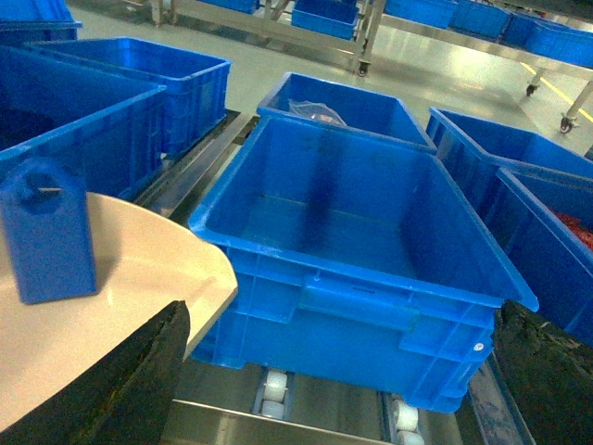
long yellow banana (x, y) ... no long yellow banana in this image
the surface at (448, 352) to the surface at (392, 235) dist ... 37.4 centimeters
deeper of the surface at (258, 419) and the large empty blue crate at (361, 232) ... the large empty blue crate at (361, 232)
